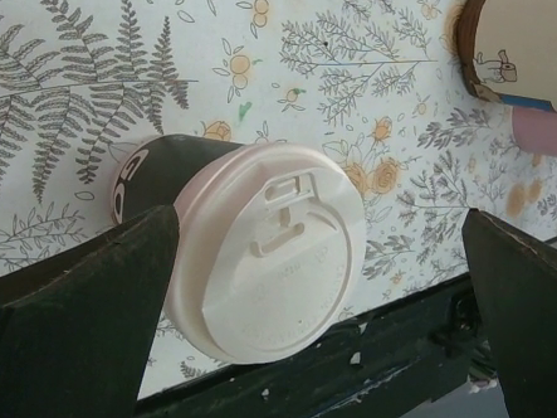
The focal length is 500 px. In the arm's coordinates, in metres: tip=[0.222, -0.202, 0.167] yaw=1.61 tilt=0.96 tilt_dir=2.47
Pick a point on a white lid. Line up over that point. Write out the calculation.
White lid: at (273, 228)
Where the gripper would land: (265, 200)
Error right in the image ~ 0.005 m
Error up in the image ~ -0.012 m
Image right, in the arm's axes = (cos(yaw), sin(yaw)) = (cos(1.61), sin(1.61)) = (-0.039, 0.999)
Image up, in the arm's axes = (-sin(yaw), cos(yaw)) = (-0.999, -0.039)
Move = error right * image right + error up * image up = 0.005 * (-0.039, 0.999) + (-0.012) * (-0.999, -0.039) = (0.012, 0.005) m
Goal = tip + move = (0.222, -0.202) + (0.012, 0.005) = (0.234, -0.197) m
Length of the move = sqrt(0.012**2 + 0.005**2) = 0.013 m
Lined up already (within 0.02 m)? 0.013 < 0.02, so yes
